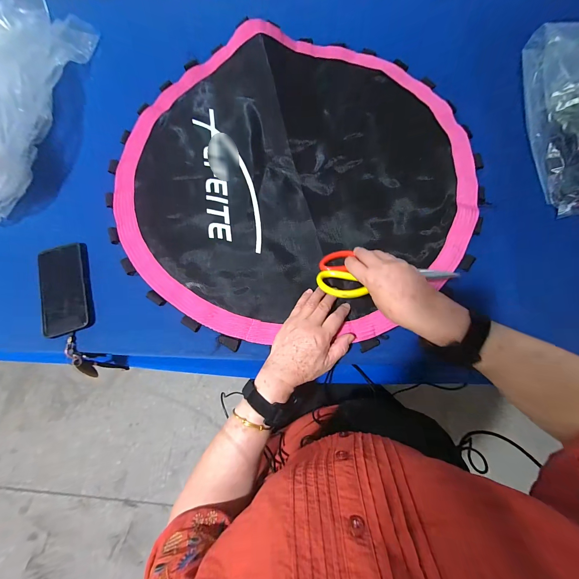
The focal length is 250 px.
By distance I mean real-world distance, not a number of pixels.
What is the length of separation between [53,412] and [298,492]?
1388 mm

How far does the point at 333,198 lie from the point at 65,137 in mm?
587

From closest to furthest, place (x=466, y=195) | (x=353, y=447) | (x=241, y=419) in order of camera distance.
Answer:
1. (x=353, y=447)
2. (x=241, y=419)
3. (x=466, y=195)

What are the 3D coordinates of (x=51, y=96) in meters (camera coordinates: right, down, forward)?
(-0.513, -0.415, 0.544)

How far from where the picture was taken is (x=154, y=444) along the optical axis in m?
1.04

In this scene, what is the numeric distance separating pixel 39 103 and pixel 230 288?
22.28 inches

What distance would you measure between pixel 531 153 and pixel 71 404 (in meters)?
1.74

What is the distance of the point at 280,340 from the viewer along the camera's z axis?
0.40m

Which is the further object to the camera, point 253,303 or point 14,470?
point 14,470

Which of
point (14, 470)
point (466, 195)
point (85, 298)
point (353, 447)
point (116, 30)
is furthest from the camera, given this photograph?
point (14, 470)

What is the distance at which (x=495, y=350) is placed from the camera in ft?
0.94

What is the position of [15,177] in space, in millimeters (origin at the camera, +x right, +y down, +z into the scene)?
(-502, -205, 462)

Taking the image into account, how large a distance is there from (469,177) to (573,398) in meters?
0.41

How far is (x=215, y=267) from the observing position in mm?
470

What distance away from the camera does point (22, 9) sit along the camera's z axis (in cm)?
52.2

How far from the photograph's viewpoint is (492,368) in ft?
0.97

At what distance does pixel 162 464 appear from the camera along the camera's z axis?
101.7cm

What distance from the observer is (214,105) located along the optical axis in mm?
557

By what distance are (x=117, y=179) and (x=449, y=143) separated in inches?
27.01

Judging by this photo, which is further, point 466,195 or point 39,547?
point 39,547

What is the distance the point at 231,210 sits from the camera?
19.49 inches

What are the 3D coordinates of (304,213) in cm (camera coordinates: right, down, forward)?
(3.0, -14.8, 48.9)

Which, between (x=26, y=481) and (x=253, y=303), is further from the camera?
(x=26, y=481)
